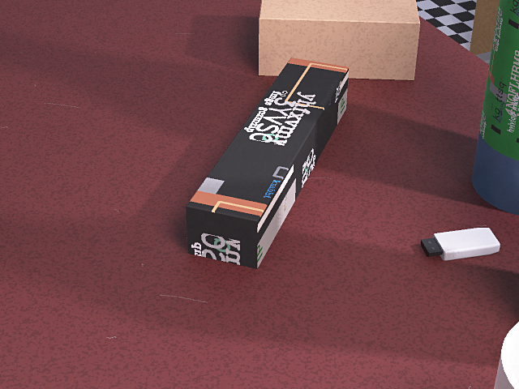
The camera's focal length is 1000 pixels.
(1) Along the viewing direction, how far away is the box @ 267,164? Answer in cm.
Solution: 62.4cm
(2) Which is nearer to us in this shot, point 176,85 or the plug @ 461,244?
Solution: the plug @ 461,244
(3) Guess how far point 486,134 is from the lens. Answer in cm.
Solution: 63.9cm
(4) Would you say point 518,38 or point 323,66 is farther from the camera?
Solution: point 323,66
